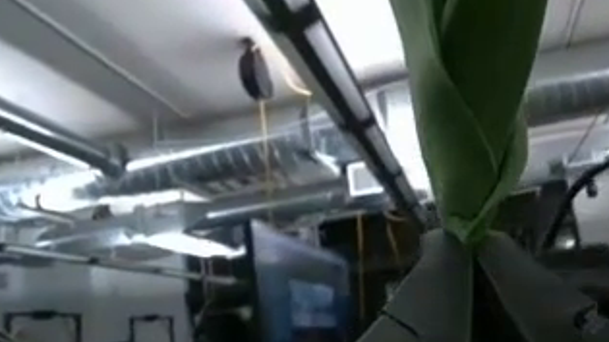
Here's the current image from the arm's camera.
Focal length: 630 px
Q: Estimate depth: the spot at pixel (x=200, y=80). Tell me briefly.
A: Close to 4.29 meters.
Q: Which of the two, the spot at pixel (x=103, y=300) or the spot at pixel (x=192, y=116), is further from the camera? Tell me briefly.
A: That's the spot at pixel (x=103, y=300).
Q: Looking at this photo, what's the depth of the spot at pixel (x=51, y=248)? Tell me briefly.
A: Depth: 5.62 meters.
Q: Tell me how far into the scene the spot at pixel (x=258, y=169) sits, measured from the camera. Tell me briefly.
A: Maybe 5.08 meters.
